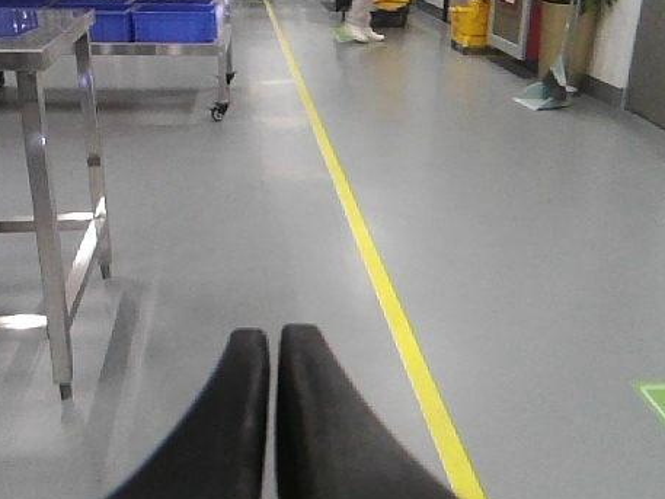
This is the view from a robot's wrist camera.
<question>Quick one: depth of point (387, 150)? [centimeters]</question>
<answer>About 333 centimeters.</answer>
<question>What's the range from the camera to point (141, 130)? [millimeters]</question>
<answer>About 3479 millimeters.</answer>
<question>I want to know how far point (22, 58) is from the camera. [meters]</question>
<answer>About 1.28 meters.</answer>
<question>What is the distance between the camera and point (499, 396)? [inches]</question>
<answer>About 68 inches.</answer>
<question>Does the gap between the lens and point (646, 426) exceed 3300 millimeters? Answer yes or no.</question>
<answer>No.</answer>
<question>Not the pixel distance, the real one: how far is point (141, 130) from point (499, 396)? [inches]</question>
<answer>About 94 inches.</answer>
